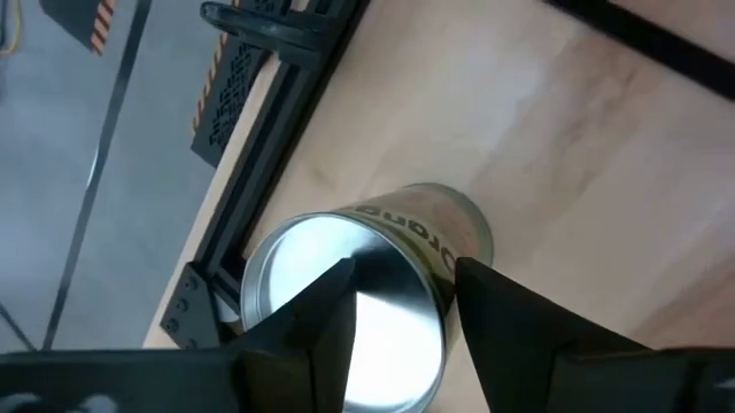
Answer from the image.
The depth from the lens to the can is 11.8cm.
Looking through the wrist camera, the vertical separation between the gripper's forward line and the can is 1.0cm up.
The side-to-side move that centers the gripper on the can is 0.4cm right.
